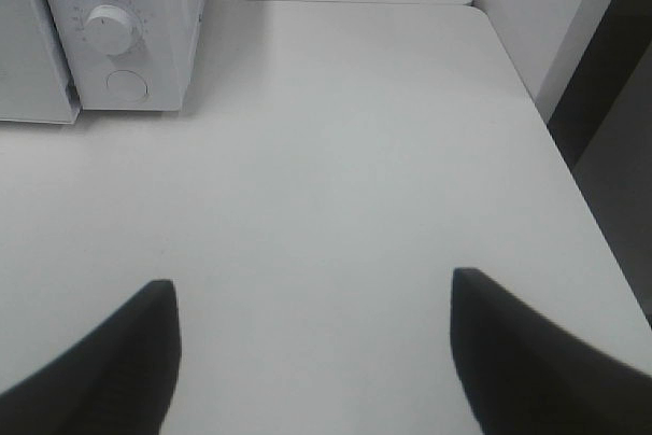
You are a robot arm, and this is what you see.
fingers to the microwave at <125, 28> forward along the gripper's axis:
34 centimeters
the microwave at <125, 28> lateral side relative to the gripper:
left
